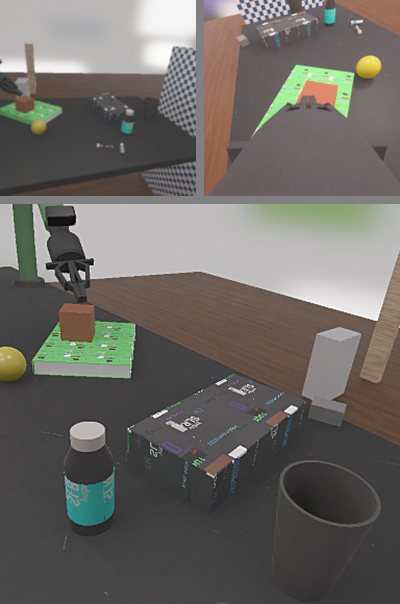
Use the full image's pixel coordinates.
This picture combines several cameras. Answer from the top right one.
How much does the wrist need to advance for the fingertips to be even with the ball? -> 12 cm
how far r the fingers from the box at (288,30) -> 37 cm
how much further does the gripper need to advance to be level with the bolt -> 34 cm
